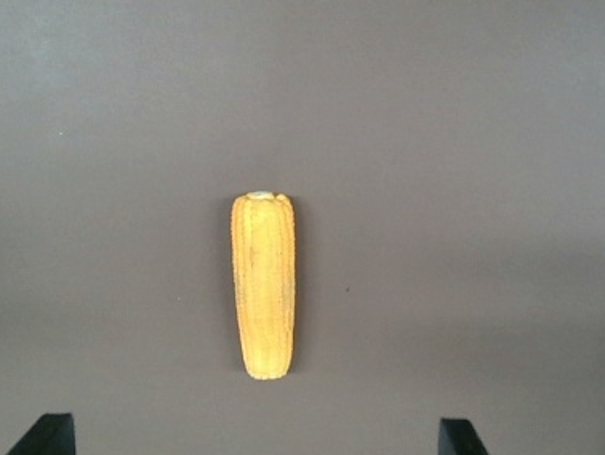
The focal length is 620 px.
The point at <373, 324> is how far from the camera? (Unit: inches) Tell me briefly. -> Around 21.4in.
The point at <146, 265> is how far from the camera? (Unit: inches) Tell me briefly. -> Around 21.4in.
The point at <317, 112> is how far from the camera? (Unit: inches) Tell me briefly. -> Around 20.3in.
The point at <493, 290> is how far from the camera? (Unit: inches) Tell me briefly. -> Around 21.1in.
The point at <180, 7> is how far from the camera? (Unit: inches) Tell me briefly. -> Around 19.9in.
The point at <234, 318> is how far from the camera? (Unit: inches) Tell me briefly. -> Around 21.6in.
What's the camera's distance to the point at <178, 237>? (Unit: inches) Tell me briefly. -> Around 21.2in.
